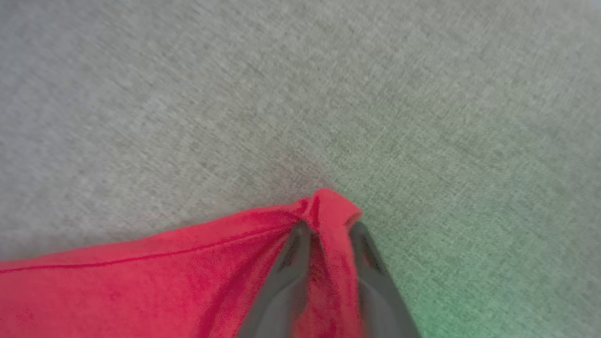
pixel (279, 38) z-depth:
10.4 centimeters.
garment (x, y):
(97, 308)
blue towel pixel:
Not in this picture.
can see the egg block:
No.
